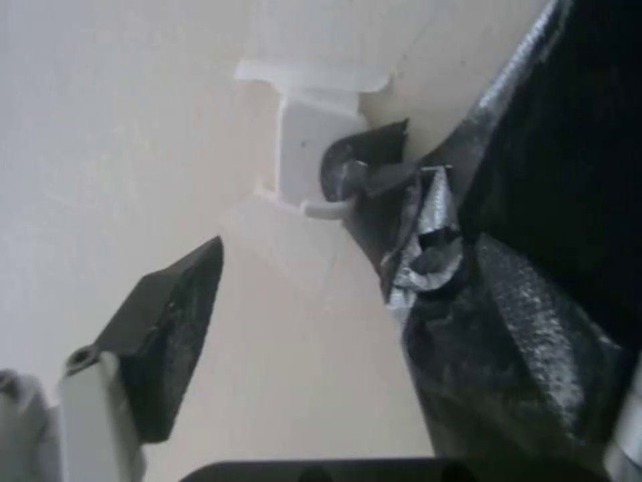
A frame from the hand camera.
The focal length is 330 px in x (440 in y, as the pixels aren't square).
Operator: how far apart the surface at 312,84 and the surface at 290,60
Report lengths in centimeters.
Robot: They're about 1.6 centimeters apart.
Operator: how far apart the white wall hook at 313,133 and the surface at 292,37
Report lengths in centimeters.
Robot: They're about 3.9 centimeters apart.
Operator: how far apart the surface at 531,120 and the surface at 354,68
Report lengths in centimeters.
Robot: They're about 8.5 centimeters apart.
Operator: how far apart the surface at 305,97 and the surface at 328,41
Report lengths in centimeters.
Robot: They're about 2.4 centimeters apart.
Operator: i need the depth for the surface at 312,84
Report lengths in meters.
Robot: The camera is 0.173 meters from the surface at 312,84.
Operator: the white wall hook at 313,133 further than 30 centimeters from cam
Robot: no
